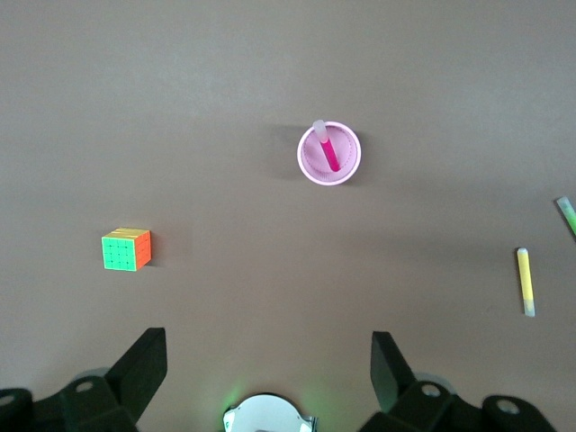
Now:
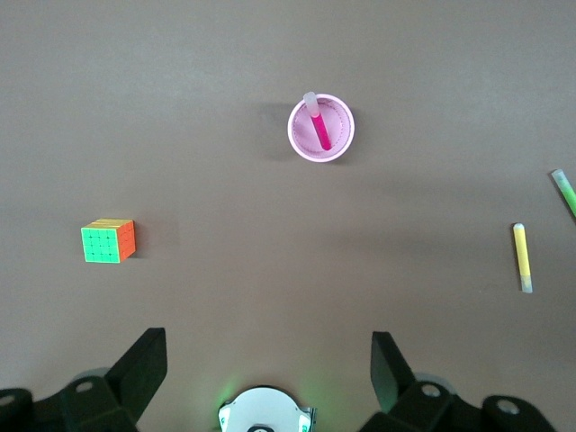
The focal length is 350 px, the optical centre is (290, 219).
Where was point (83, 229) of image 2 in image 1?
[103, 238]
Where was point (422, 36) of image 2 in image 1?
[431, 65]
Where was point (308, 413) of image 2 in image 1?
[309, 422]
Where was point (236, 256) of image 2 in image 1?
[245, 268]
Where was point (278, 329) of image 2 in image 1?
[283, 340]
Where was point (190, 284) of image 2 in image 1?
[201, 293]
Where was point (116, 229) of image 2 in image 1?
[134, 240]
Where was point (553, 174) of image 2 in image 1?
[559, 201]
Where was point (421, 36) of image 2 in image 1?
[430, 65]
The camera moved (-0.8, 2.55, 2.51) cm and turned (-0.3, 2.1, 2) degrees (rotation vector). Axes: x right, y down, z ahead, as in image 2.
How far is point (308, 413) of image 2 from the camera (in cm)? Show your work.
In image 1: (309, 422)
Lens distortion: small
With the camera's turn undone = (309, 422) rotated by (0.3, -2.1, -2) degrees = (303, 419)
Shift in y = 419 − 413 = 6 px, too small to triangulate
Estimated depth ≈ 70.6 cm
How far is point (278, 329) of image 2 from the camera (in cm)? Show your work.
In image 1: (283, 340)
Lens distortion: small
With the camera's turn undone = (283, 340) rotated by (0.3, -2.1, -2) degrees = (274, 338)
Shift in y = 338 − 329 = 9 px, too small to triangulate
Estimated depth ≈ 66.4 cm
